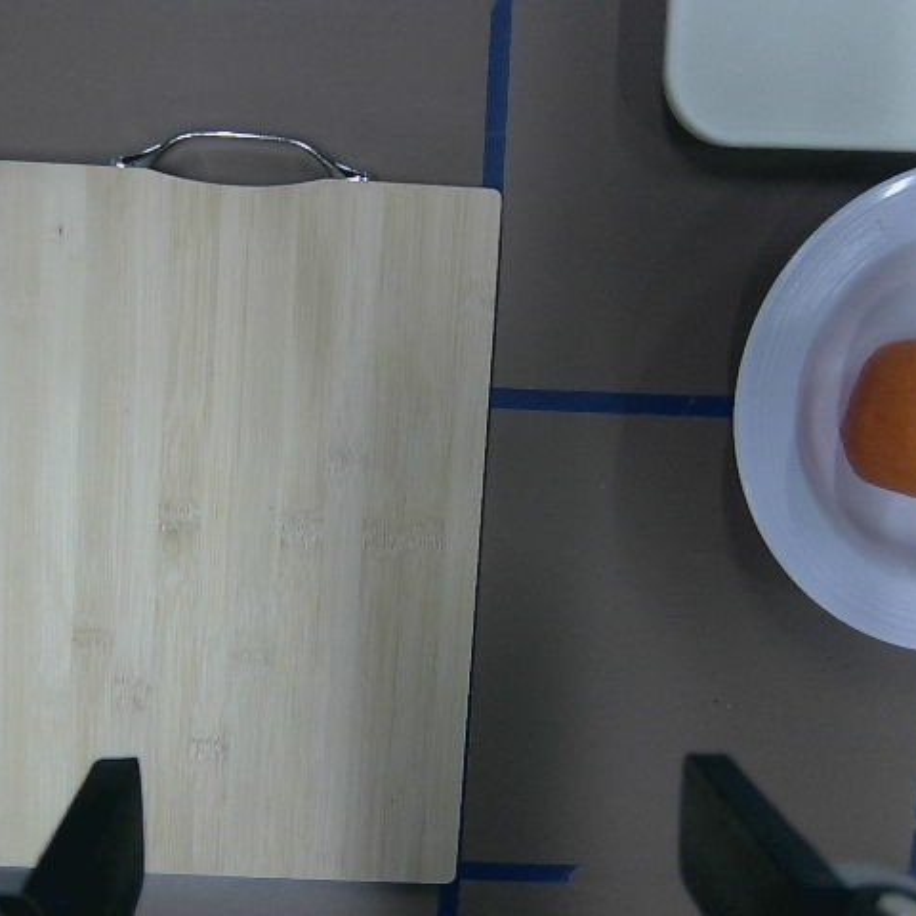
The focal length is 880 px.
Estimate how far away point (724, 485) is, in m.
0.429
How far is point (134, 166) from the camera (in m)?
0.404
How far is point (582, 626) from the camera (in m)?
0.434
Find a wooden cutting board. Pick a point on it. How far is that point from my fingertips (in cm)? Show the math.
Where the fingertips would meet: at (403, 778), depth: about 16.0 cm
Wooden cutting board: at (226, 395), depth: about 41.0 cm
Ahead = object depth - fingertip depth = 41.0 - 16.0 = 25.0 cm
Right of the fingertips: about -6.3 cm
Down from the fingertips: about -8.8 cm
Straight-line distance = sqrt(ahead^2 + right^2 + down^2) = sqrt(25.0^2 + (-6.3)^2 + (-8.8)^2) = 27.2 cm
